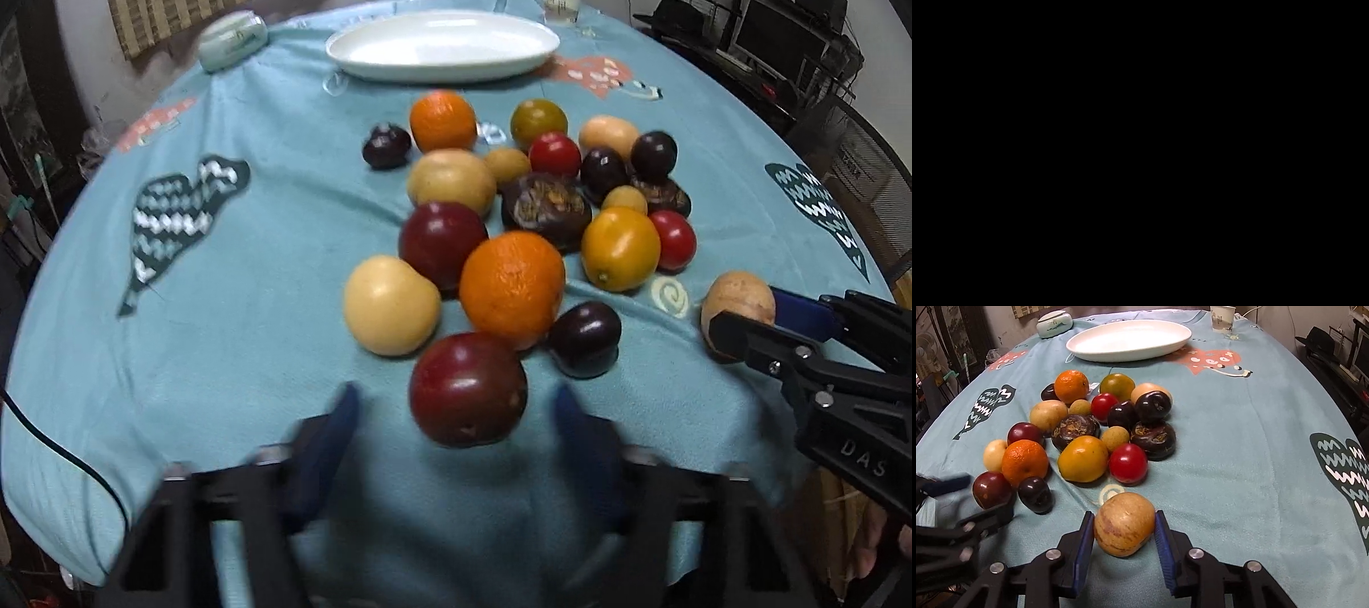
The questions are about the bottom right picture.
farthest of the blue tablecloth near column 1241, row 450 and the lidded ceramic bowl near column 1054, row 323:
The lidded ceramic bowl
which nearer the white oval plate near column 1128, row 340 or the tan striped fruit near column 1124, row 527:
The tan striped fruit
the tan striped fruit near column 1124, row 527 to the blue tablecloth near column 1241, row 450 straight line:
5.3 in
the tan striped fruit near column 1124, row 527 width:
1.3 in
